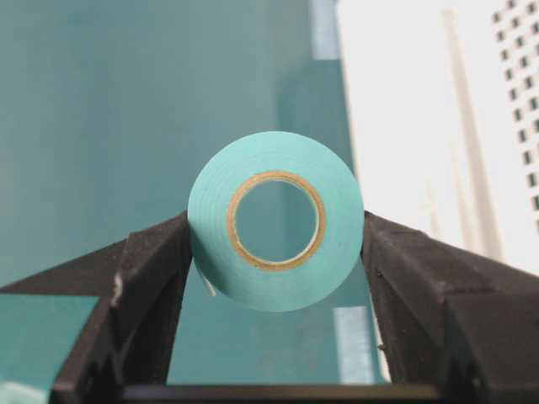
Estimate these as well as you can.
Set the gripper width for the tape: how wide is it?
4.7 cm.
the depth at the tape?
15.2 cm.
